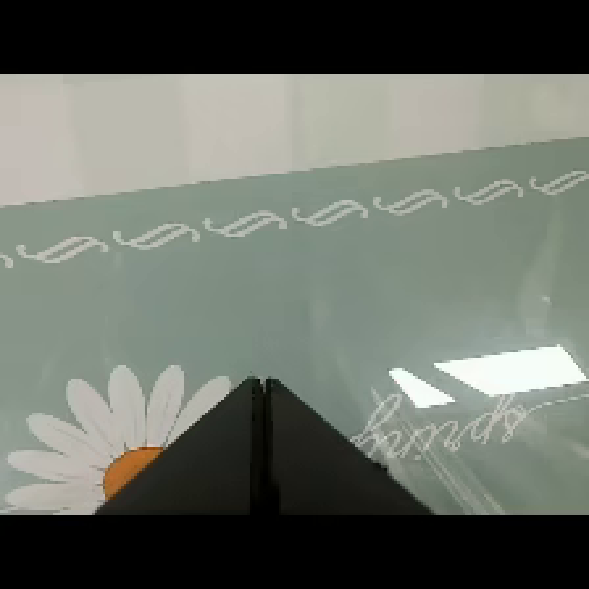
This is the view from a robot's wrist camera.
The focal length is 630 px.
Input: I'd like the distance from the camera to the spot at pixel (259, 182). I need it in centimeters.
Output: 25.0 centimeters
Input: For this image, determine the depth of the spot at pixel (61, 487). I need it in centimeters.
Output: 28.0 centimeters
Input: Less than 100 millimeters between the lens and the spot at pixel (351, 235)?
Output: no
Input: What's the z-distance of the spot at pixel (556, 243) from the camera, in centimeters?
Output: 29.1 centimeters
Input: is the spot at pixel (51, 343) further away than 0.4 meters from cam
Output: no
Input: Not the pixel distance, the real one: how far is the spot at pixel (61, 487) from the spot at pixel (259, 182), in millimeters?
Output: 160 millimeters
